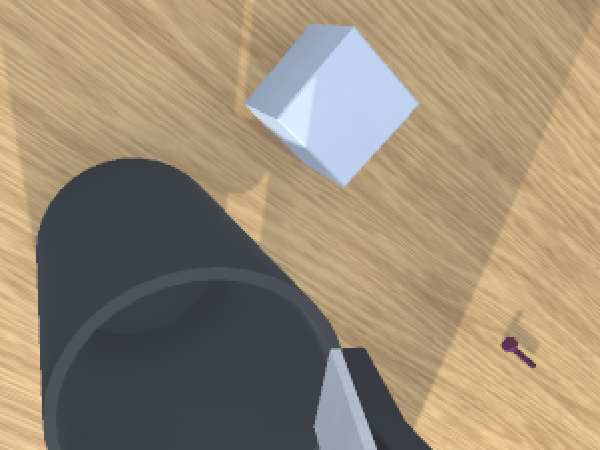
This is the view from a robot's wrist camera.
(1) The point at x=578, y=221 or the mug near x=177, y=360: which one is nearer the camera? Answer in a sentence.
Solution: The mug near x=177, y=360 is closer to the camera.
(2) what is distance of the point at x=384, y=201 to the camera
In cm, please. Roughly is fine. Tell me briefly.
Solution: About 28 cm from the camera.
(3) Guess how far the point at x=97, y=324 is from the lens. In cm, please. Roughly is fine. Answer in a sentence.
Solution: That's 13 cm.
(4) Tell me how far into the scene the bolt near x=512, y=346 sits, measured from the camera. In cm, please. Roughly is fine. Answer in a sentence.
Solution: That's 33 cm.
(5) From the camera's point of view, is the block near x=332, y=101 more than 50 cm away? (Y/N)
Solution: N
